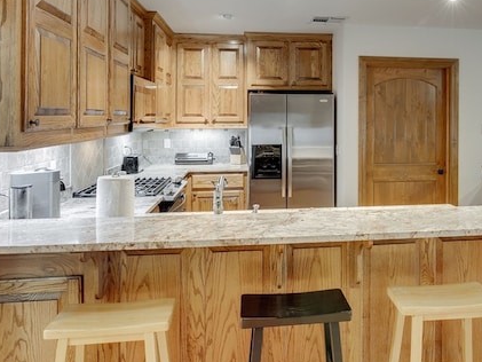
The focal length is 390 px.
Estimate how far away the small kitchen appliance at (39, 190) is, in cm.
199.7
